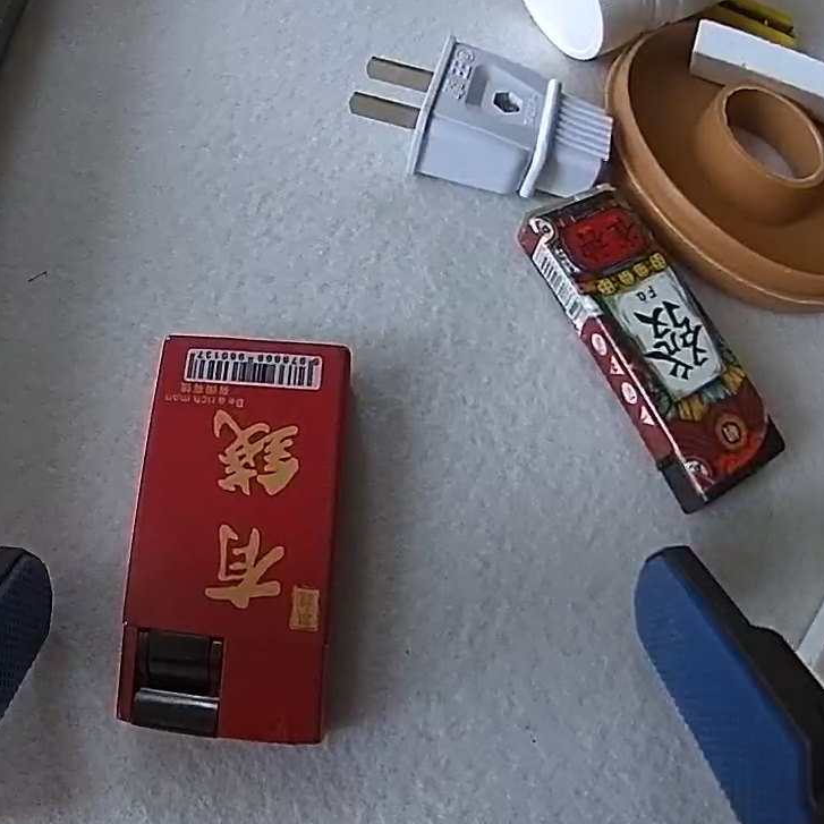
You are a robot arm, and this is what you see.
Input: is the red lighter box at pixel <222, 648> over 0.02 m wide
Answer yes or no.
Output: yes
